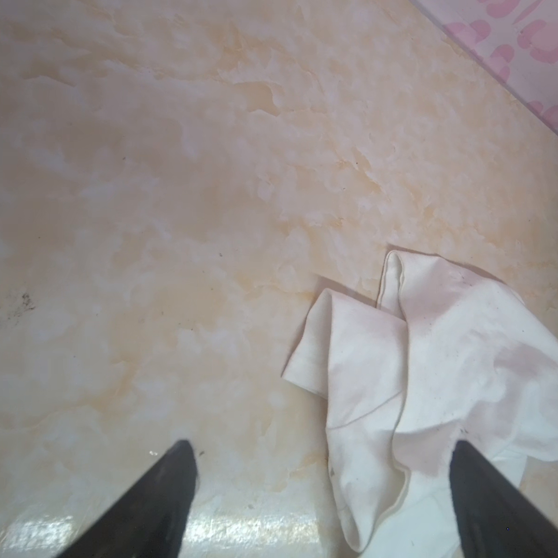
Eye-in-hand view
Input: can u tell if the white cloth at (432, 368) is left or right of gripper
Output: Right
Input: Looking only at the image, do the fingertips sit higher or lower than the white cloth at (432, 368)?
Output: Lower
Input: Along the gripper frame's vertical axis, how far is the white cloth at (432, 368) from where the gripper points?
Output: Down by 10.5 cm
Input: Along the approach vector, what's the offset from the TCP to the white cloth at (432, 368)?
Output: Around 15.6 cm
